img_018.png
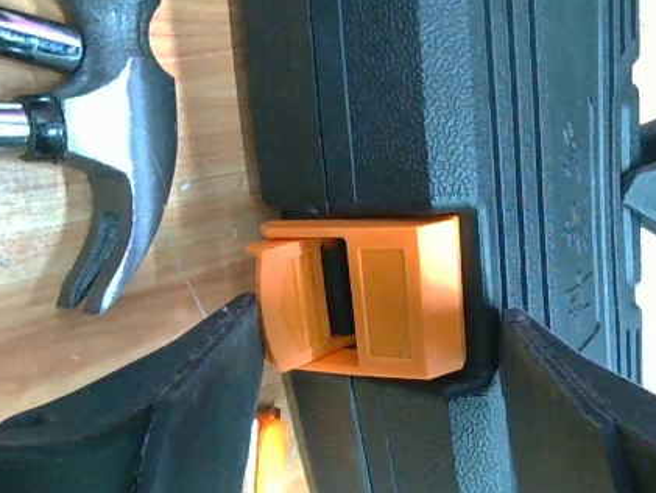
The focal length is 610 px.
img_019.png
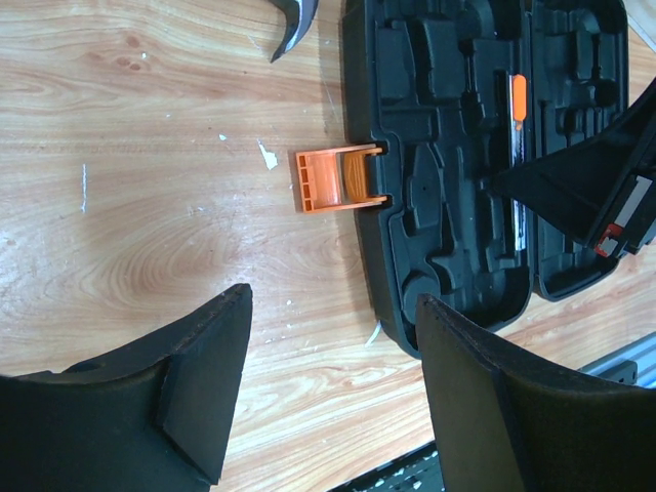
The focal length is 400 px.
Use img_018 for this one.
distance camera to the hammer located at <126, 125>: 126 mm.
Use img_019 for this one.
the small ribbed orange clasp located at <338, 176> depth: 242 mm.
